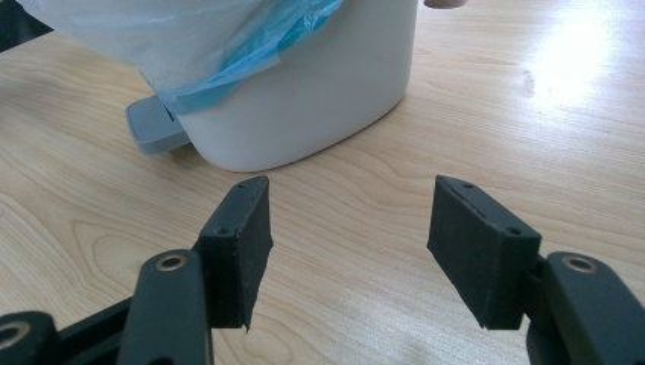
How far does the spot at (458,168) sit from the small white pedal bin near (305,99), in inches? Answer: They're about 4.0 inches apart.
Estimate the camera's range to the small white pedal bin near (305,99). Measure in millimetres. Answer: Its depth is about 191 millimetres.
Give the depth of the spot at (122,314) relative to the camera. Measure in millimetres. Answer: Around 64 millimetres.
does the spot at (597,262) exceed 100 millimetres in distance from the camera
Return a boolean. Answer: false
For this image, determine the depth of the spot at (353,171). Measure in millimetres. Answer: 211 millimetres or so.
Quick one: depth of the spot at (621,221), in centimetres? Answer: It's 16.1 centimetres away.
